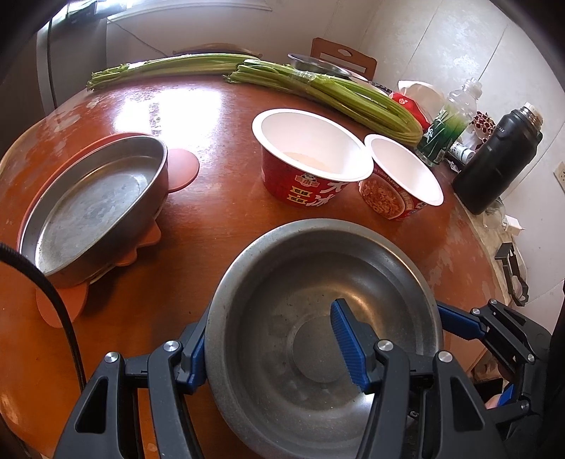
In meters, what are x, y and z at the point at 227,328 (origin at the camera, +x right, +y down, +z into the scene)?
(-0.023, 0.036, 0.089)

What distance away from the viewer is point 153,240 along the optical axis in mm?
108

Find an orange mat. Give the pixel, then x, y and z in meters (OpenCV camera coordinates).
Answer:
(182,170), at (-0.070, -0.055, 0.136)

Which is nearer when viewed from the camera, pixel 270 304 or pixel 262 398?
pixel 262 398

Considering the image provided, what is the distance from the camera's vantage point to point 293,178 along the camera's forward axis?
15.5cm

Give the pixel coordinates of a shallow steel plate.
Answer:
(88, 208)

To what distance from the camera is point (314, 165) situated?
223 mm

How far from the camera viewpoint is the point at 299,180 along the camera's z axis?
0.507ft

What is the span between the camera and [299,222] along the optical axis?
12.3 centimetres

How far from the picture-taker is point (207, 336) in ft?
0.27

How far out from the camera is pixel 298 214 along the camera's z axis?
18.6cm

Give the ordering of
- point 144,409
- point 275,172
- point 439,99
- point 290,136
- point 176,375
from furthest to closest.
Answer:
point 439,99
point 290,136
point 275,172
point 144,409
point 176,375

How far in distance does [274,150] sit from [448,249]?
25.6cm

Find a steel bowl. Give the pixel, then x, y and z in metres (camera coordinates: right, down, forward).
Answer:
(311,282), at (0.020, 0.023, 0.138)

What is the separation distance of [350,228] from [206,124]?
0.731 ft

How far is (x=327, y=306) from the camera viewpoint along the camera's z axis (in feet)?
0.45

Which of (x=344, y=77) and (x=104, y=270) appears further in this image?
(x=344, y=77)

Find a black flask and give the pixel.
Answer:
(494, 162)

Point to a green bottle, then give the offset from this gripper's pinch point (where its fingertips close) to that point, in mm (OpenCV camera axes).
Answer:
(448, 127), offset (320, -262, 140)

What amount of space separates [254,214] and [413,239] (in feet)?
0.58

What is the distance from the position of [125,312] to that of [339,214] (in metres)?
0.20

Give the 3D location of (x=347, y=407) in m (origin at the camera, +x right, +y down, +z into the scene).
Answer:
(0.042, 0.100, 0.104)
